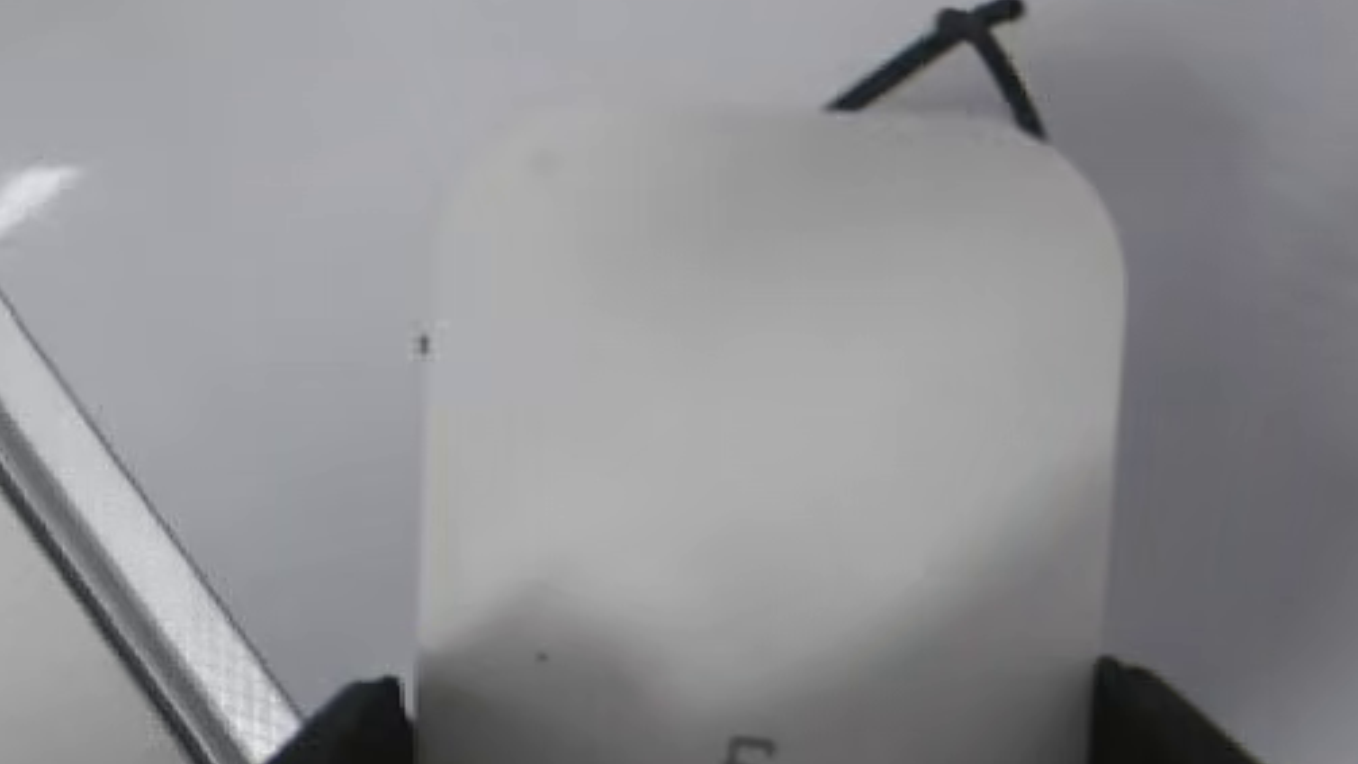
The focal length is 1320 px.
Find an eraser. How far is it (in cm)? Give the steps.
Position in the image: (765, 562)
Opposite edges: (421, 637), (1093, 658)
Size in the image = sqrt((1093 - 421)**2 + (658 - 637)**2) = 672 px
True size ~ 5.7 cm
Distance from the camera = focal length * true size / size in the image = 1320 * 5.7 / 672 = 11.2 cm
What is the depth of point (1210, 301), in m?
0.221
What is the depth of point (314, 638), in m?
0.239
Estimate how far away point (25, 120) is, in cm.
24.3
